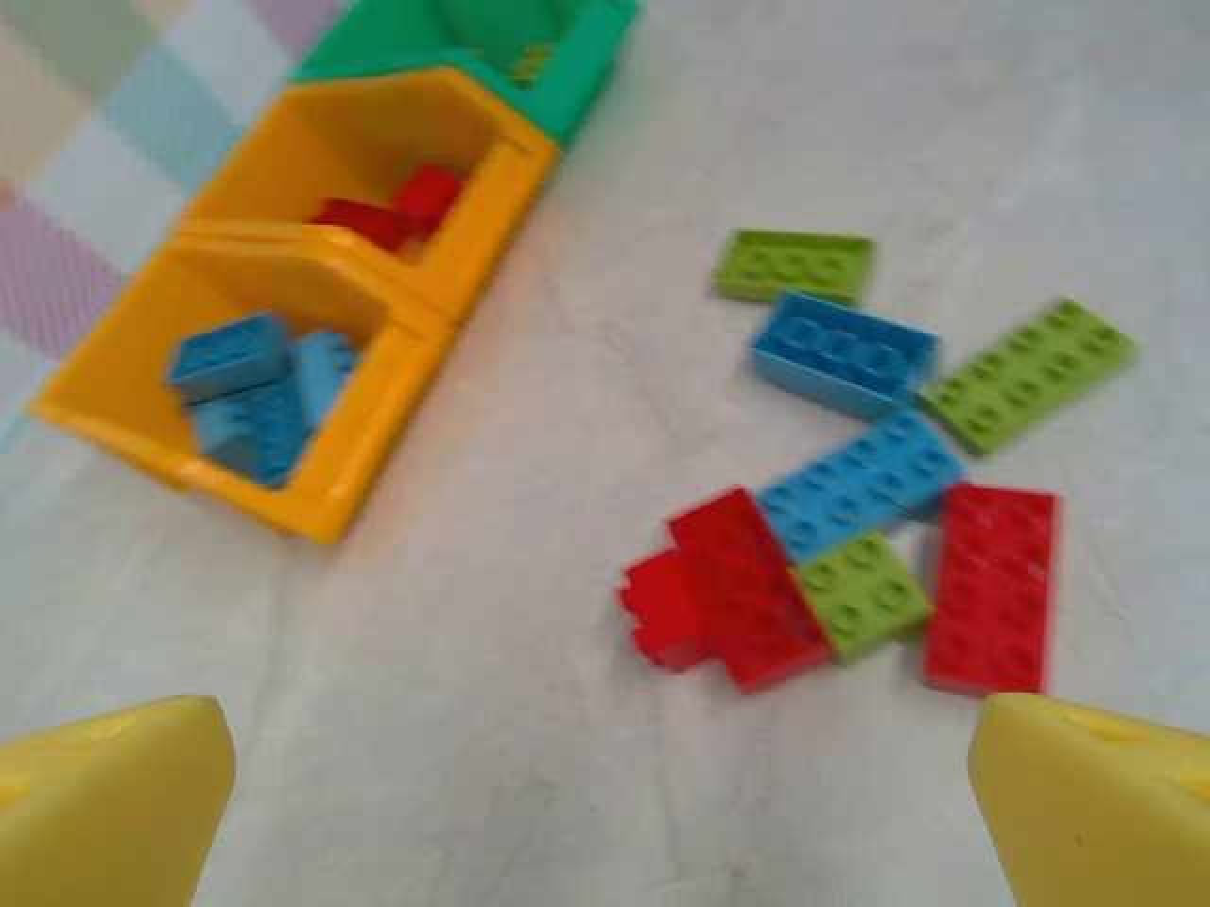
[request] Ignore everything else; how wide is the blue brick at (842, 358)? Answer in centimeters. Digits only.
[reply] 3.7
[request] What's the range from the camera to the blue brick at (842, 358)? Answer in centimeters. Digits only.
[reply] 28.7
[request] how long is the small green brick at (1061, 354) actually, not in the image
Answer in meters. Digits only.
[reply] 0.063
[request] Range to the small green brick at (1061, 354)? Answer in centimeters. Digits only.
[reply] 25.5
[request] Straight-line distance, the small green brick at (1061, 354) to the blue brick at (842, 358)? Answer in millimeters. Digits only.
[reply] 73
